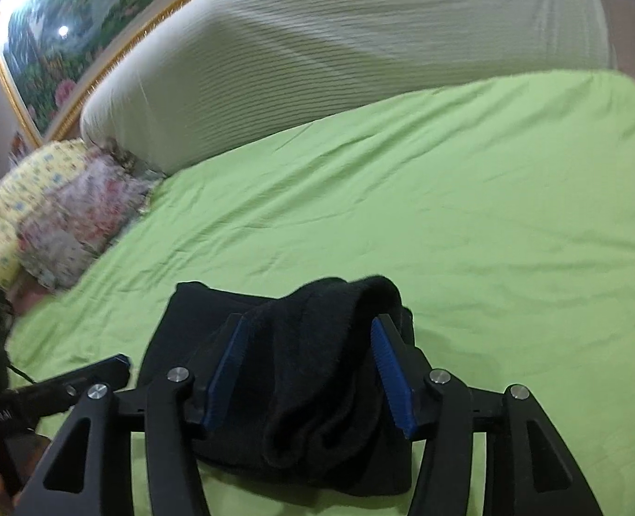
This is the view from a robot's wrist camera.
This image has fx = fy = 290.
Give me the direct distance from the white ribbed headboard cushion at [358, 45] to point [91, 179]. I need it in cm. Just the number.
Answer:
68.3
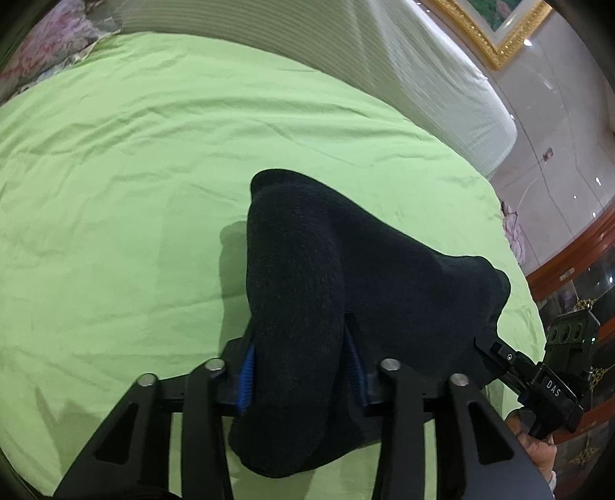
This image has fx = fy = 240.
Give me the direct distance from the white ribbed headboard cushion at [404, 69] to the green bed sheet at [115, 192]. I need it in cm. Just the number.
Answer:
61.2
